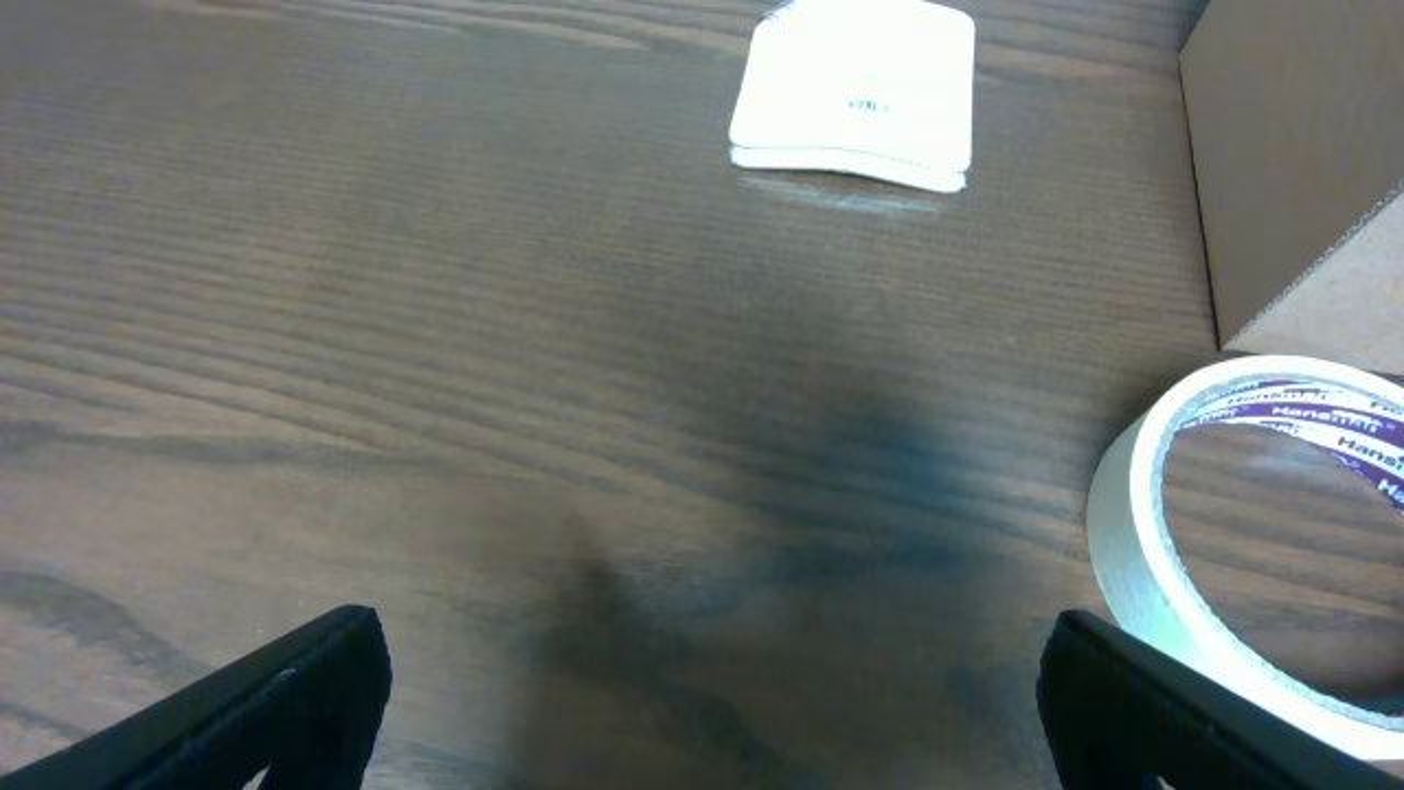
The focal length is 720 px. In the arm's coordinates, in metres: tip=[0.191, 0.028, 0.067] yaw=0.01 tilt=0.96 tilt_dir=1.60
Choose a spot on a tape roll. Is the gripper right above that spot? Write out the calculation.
Tape roll: pixel (1299, 396)
Spot straight below the gripper: (713, 708)
Offset right in the image ≈ 0.149 m
Offset up in the image ≈ 0.071 m
Image right, in the arm's axes = (cos(yaw), sin(yaw)) = (cos(0.01), sin(0.01)) = (1.000, 0.010)
Image up, in the arm's axes = (-sin(yaw), cos(yaw)) = (-0.010, 1.000)
Move = offset right * image right + offset up * image up = 0.149 * (1.000, 0.010) + 0.071 * (-0.010, 1.000) = (0.148, 0.072) m
Goal = tip + move = (0.191, 0.028) + (0.148, 0.072) = (0.339, 0.100) m
Distance to move = sqrt(0.148^2 + 0.072^2) = 0.165 m
Lined up (within 0.02 m)? 0.165 >= 0.02, so no
